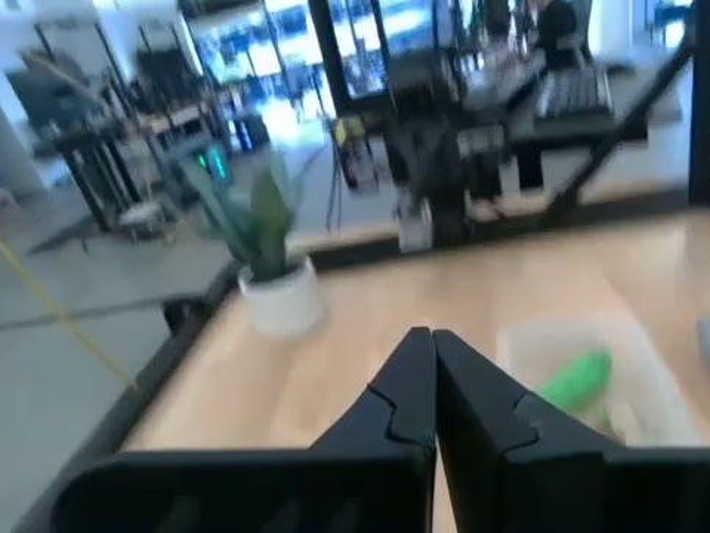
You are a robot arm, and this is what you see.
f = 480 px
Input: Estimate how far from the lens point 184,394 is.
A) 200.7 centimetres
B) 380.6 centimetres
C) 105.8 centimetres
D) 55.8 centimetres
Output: D) 55.8 centimetres
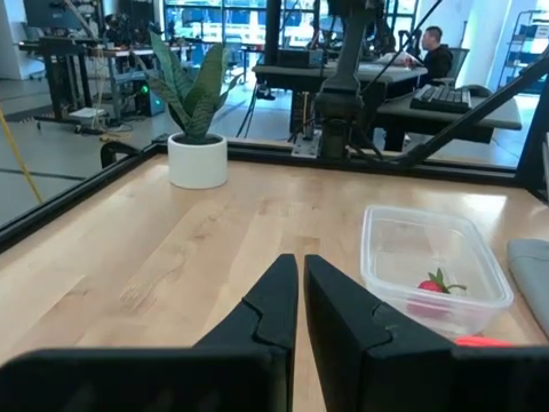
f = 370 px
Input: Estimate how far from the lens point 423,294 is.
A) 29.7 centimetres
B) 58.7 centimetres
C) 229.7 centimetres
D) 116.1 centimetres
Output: A) 29.7 centimetres
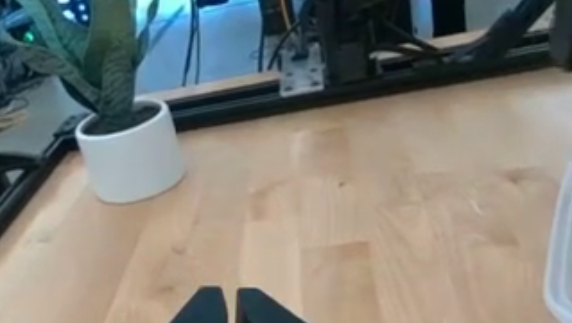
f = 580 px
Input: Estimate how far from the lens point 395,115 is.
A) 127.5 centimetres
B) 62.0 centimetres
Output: B) 62.0 centimetres
